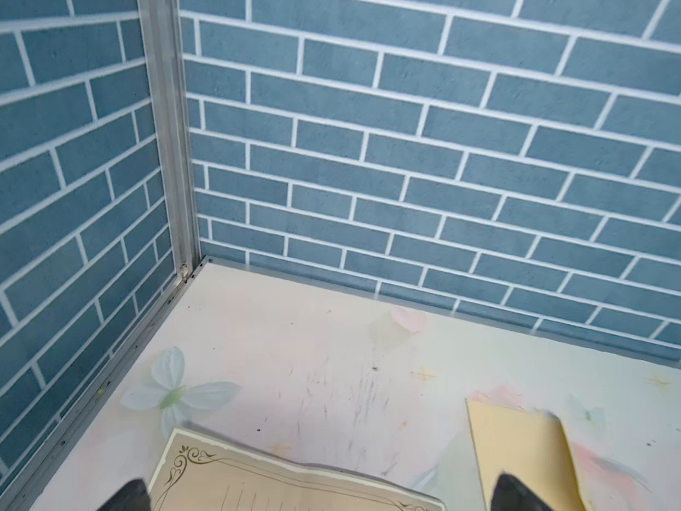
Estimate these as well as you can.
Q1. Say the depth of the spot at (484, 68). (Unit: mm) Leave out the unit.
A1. 428

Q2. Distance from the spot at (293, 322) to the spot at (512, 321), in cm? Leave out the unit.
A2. 35.0

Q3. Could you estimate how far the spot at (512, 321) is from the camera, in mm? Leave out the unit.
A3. 592

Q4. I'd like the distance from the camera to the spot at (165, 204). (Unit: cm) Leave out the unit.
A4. 52.8

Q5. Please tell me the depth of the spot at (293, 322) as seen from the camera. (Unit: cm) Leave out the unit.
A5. 48.9

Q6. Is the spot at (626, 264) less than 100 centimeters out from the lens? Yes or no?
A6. Yes

